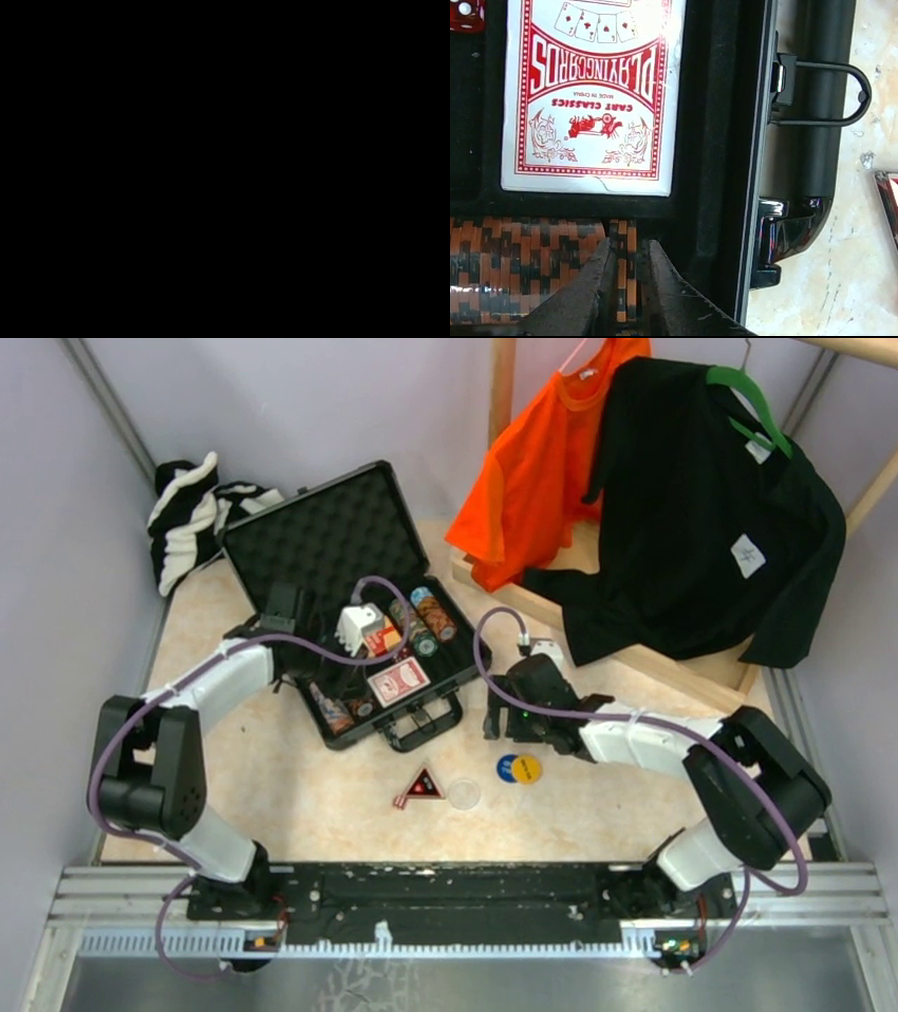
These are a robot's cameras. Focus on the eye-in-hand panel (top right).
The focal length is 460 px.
The sideways correction needed to align the end effector with the red deck near [592, 66] is 0.5 inches to the left.
The remaining forward travel before the fingers are even with the red deck near [592, 66] is 2.4 inches.
